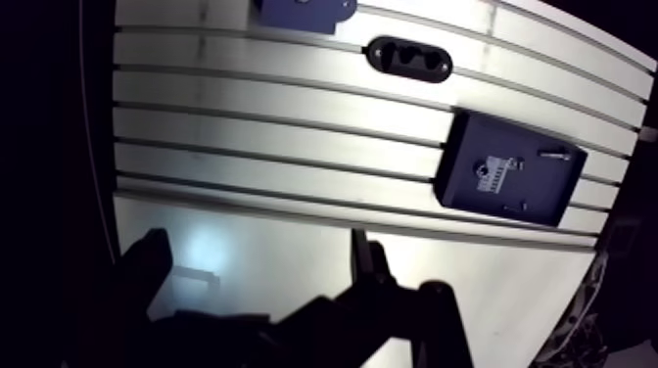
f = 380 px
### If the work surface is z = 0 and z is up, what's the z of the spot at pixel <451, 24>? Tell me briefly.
Its height is 0.0 centimeters.

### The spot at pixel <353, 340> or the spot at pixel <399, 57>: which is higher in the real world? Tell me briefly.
The spot at pixel <353, 340> is higher.

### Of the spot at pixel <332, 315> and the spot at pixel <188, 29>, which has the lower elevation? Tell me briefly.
The spot at pixel <188, 29> is lower.

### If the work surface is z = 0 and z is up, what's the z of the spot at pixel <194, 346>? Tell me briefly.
Its height is 38.1 centimeters.

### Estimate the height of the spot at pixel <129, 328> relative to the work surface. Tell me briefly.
Its height is 37.8 centimeters.

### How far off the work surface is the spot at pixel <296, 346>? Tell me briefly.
It's 38.2 centimeters up.

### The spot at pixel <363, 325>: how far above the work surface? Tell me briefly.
Its height is 36.6 centimeters.

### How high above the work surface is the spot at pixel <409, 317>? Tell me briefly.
It's 35.5 centimeters up.

